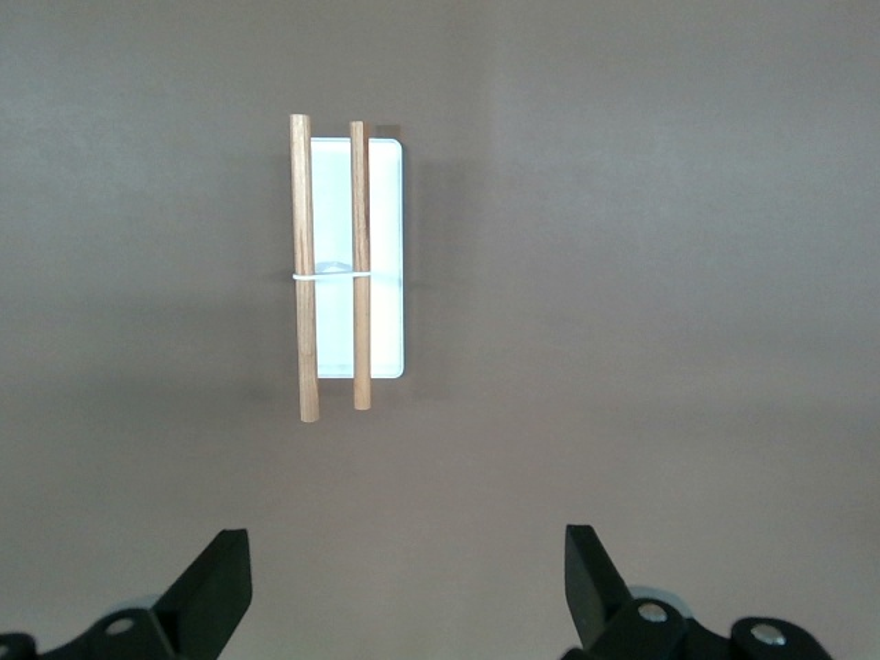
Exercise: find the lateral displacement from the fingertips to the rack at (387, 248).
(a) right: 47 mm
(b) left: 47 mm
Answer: b
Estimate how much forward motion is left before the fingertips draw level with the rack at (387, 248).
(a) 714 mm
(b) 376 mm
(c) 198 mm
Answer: b
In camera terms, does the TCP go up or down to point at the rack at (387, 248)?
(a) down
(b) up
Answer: b
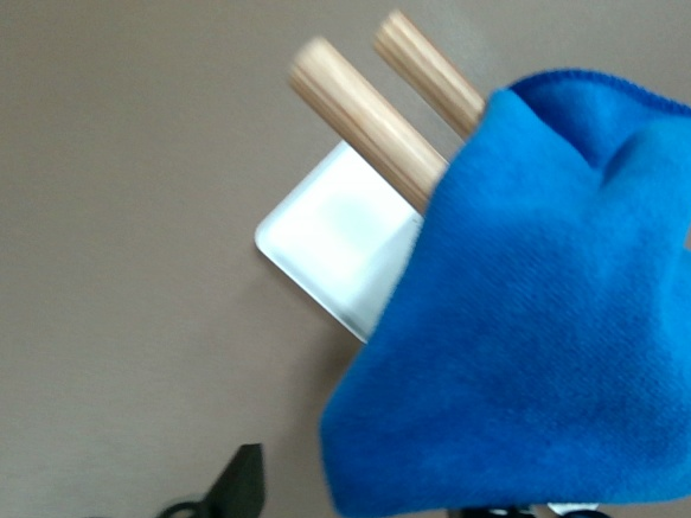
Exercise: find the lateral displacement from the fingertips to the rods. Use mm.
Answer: Right: 4 mm.
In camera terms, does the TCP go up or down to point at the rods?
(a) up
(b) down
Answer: a
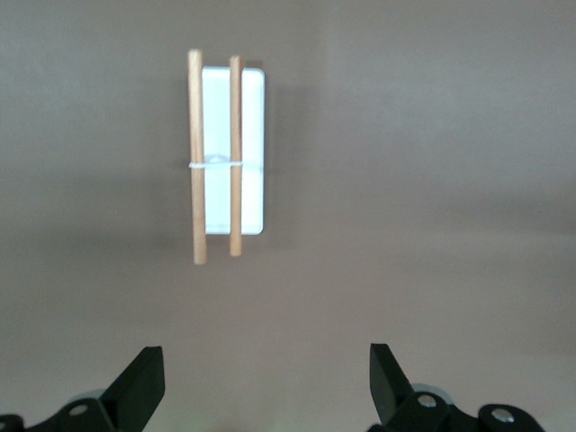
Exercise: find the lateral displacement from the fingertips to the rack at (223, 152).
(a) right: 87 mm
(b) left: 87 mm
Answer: b
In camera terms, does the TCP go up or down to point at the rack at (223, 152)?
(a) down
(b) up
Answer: b
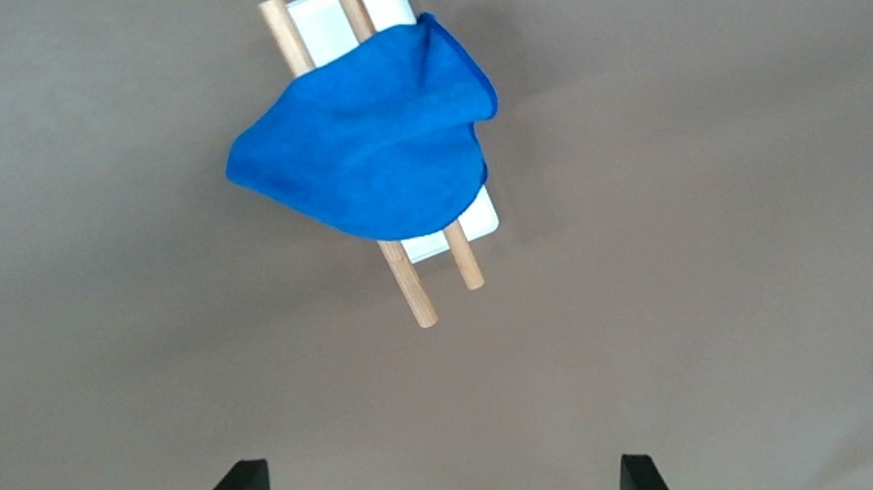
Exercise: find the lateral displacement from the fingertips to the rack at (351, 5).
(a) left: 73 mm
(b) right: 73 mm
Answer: a
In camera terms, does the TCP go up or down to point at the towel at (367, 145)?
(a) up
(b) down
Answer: a
